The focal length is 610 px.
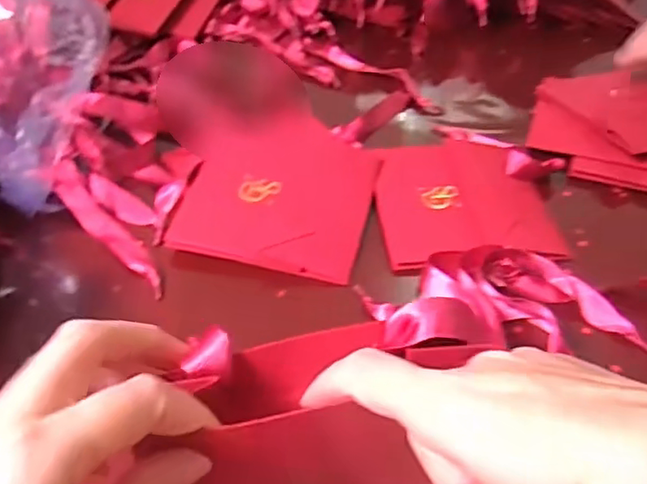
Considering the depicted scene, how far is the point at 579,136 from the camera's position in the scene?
54.2 centimetres

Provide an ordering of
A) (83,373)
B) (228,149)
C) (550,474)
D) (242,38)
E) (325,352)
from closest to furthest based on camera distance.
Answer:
(550,474) < (83,373) < (325,352) < (228,149) < (242,38)

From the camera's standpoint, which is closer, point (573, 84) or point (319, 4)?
point (573, 84)

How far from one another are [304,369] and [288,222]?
0.243 metres

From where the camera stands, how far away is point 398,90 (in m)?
0.619

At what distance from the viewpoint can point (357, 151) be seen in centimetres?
53.5

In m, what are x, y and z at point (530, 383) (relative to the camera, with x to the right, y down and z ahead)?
(0.061, 0.042, 0.178)

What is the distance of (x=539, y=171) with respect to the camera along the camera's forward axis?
516 millimetres

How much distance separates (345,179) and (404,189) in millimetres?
50

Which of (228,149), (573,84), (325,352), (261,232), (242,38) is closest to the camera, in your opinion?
(325,352)

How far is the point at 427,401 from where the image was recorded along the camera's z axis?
186 millimetres

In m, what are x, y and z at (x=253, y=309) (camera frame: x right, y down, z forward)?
(-0.049, 0.048, 0.425)

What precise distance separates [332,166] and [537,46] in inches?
15.85

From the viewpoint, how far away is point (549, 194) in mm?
541

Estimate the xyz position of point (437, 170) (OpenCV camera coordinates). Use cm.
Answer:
(9.7, -6.1, 51.7)

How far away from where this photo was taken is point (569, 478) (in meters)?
0.156

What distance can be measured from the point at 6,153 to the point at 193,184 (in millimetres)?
134

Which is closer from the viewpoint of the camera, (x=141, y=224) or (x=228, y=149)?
(x=141, y=224)

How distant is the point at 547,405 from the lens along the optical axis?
0.169 meters

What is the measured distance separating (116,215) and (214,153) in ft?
0.321

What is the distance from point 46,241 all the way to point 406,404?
1.329 feet

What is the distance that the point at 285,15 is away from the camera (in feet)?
2.366
